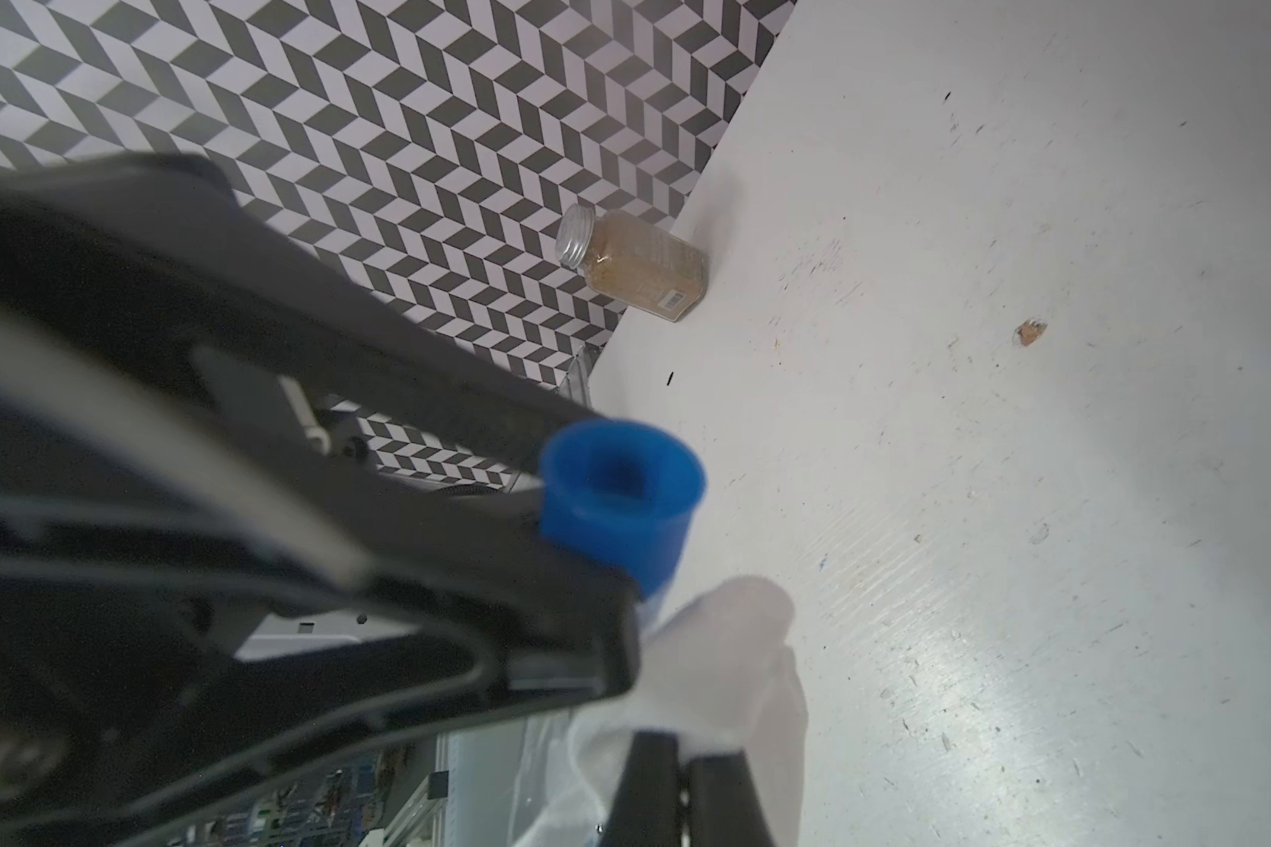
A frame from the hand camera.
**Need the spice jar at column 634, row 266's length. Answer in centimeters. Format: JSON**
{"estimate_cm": 12.4}

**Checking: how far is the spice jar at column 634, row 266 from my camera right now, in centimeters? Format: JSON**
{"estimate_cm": 38.7}

